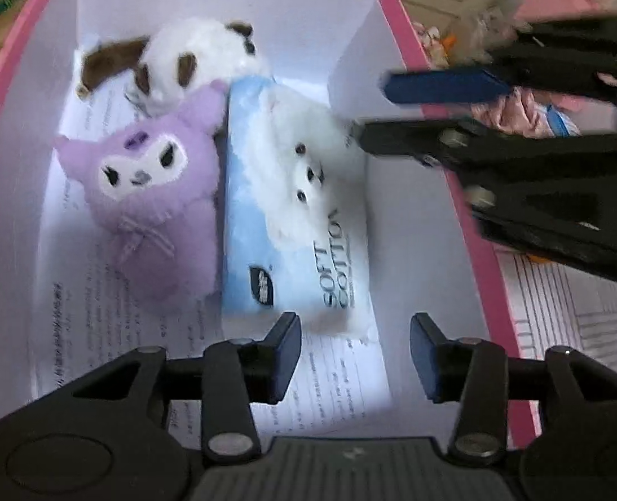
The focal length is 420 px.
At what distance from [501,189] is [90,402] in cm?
12.0

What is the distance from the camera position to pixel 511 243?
11.8 cm

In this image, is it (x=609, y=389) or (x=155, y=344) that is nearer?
(x=609, y=389)

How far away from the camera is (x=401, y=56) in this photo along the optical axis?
226 mm

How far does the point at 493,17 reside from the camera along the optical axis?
3.430 ft

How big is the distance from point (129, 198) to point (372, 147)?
0.12 metres

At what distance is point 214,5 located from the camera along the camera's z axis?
23.4 centimetres

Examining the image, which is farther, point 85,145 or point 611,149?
point 85,145

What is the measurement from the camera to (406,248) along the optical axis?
22.3 cm

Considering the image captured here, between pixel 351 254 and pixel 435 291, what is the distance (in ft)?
0.19

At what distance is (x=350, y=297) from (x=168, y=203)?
109mm

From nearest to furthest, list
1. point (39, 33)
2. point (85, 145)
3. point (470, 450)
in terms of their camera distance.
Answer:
point (470, 450), point (39, 33), point (85, 145)

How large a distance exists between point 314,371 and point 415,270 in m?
0.08

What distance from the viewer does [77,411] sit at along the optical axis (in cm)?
6.7

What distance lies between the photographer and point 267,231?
20.1 cm

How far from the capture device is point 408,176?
222 mm

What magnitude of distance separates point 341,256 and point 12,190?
175 mm

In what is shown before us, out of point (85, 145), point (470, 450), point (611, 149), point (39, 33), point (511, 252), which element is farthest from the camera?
point (511, 252)

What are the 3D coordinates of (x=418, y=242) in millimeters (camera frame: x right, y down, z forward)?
(57, -4, 215)

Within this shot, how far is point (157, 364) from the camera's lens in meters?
0.09

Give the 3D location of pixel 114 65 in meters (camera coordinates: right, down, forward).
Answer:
(-0.134, -0.121, 0.243)

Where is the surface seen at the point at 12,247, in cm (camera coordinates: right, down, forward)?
(-13.6, 0.1, 15.7)
